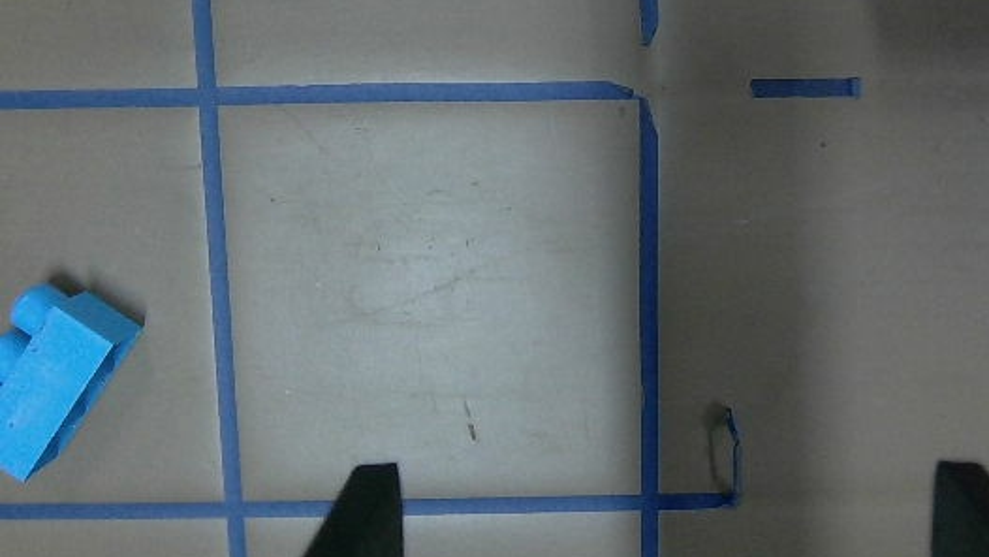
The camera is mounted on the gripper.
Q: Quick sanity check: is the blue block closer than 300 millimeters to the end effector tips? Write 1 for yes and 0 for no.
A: 0
